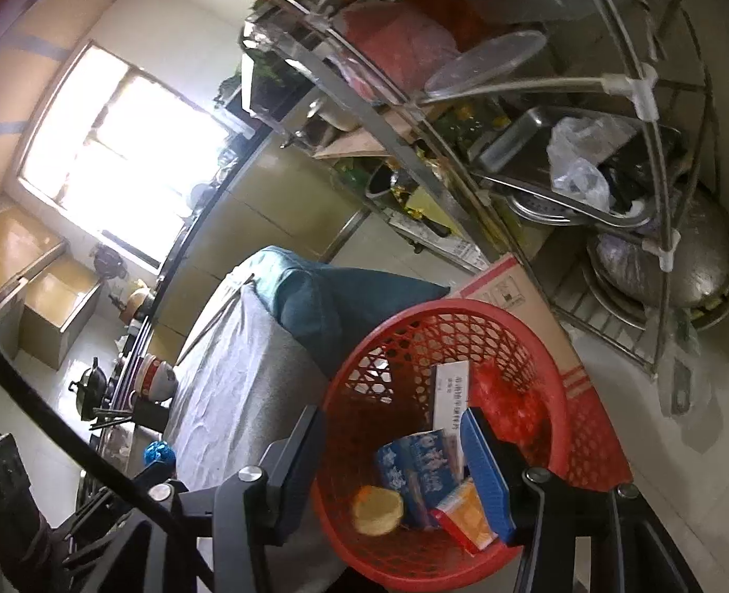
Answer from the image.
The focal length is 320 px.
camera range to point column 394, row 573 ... 16 cm
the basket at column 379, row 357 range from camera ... 32 cm
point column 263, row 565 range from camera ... 5 cm
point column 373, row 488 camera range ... 25 cm
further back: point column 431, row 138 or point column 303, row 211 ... point column 303, row 211
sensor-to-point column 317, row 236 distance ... 174 cm
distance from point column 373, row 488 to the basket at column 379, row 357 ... 13 cm
